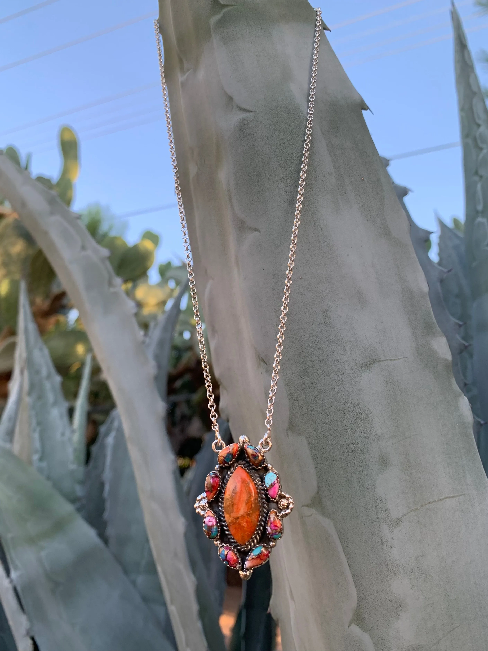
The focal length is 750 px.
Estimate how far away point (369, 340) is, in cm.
23.3
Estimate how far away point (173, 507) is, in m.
0.298
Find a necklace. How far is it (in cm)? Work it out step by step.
Location: (244, 466)
Edges: (244, 575), (318, 9)
Size in the image = sqrt((318 - 244)^2 + (575 - 9)^2) = 571 px
True size: about 20.1 cm
Depth = focal length * true size / size in the image = 750 * 20.1 / 571 = 26.4 cm
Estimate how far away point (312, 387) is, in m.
0.236
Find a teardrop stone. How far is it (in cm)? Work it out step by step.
Location: (241, 506)
Edges: (239, 465), (243, 544)
Size in the image = sqrt((243 - 239)^2 + (544 - 465)^2) = 79 px
True size: about 2.8 cm
Depth = focal length * true size / size in the image = 750 * 2.8 / 79 = 26.6 cm
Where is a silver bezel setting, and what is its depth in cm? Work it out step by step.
Location: (261, 505)
Edges: (243, 459), (246, 551)
Size in the image = sqrt((246 - 243)^2 + (551 - 459)^2) = 92 px
True size: about 3.2 cm
Depth = focal length * true size / size in the image = 750 * 3.2 / 92 = 26.1 cm
